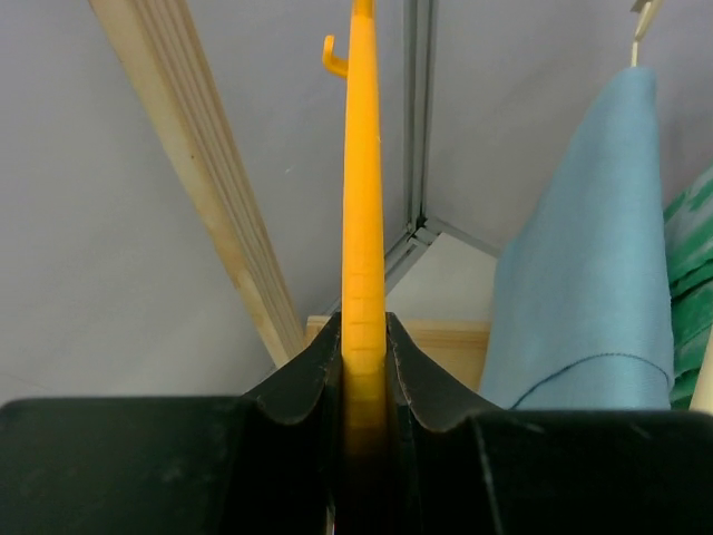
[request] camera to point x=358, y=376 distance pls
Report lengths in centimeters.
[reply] 10.2 centimeters from the camera.
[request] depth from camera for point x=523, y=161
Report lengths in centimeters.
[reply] 58.8 centimeters or so.
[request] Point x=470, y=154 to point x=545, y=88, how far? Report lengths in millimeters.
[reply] Close to 149 millimeters.
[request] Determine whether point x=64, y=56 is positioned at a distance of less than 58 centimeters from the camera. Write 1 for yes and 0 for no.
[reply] 1
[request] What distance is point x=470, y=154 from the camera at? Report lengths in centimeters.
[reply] That's 63.6 centimeters.
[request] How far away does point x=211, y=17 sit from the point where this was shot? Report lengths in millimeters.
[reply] That's 332 millimeters.
